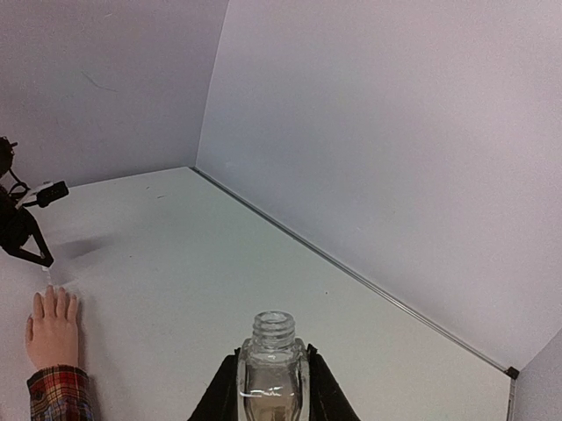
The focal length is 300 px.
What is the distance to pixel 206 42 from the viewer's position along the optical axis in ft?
2.745

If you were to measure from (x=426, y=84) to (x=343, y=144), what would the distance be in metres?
0.233

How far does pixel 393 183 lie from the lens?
61.3 centimetres

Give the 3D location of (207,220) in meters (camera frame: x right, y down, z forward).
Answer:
(-0.165, 0.023, 0.732)

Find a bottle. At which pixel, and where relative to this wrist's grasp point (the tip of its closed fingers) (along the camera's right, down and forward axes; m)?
[274,375], offset (-0.002, -0.006, -0.019)

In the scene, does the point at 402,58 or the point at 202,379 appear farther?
the point at 402,58

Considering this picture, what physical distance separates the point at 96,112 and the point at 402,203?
79.5cm

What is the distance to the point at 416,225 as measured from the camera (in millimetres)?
597

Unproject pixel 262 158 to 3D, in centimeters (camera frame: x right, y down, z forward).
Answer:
(-3.3, -14.8, 84.0)

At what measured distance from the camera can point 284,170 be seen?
80.0 cm

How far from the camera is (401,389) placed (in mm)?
411

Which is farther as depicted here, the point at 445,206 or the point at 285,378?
the point at 445,206

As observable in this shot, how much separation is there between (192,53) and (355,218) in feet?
2.230

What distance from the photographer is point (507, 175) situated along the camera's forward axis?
0.451m

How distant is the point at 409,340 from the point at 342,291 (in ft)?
0.581

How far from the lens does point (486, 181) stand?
1.583 ft

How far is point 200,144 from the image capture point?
1.016 metres

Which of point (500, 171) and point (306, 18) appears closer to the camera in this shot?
point (500, 171)
